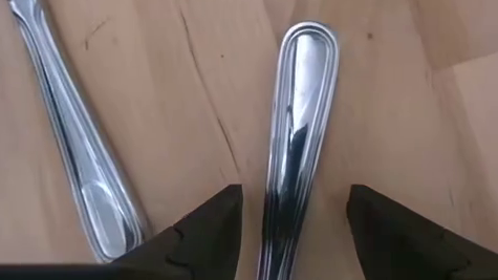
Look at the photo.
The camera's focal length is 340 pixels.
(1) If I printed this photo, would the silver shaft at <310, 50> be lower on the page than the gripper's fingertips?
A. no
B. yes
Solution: A
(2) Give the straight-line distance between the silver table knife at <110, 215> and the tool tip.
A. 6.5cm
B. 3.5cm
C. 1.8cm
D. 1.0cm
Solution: A
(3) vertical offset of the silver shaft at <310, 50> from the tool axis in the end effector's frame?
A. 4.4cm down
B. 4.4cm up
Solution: B
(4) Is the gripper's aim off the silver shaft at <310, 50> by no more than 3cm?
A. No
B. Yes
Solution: A
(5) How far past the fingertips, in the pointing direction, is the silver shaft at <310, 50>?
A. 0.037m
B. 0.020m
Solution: B
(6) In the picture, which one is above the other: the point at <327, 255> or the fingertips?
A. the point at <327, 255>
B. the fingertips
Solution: B
